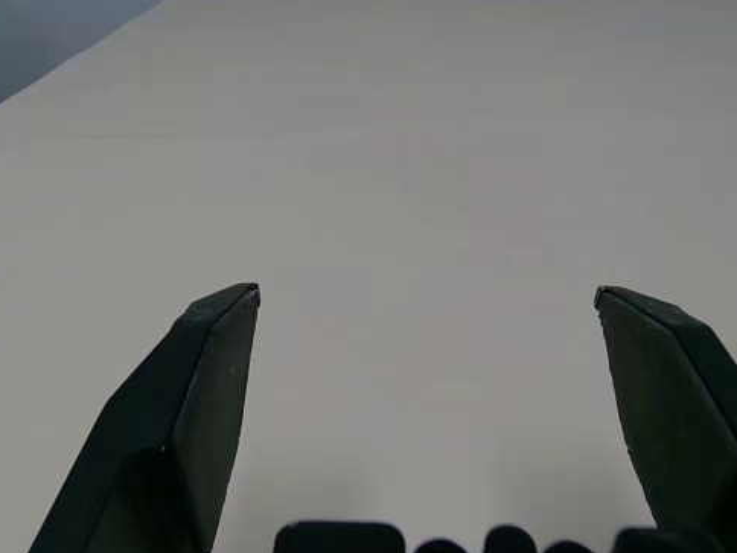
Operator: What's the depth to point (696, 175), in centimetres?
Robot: around 33.9 centimetres
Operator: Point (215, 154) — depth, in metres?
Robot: around 0.397 metres
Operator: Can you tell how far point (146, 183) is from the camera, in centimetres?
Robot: around 36.4 centimetres
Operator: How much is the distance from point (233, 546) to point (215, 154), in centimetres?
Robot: around 28.1 centimetres
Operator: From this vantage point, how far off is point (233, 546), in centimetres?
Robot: around 17.1 centimetres
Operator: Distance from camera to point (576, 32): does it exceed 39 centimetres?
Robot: yes
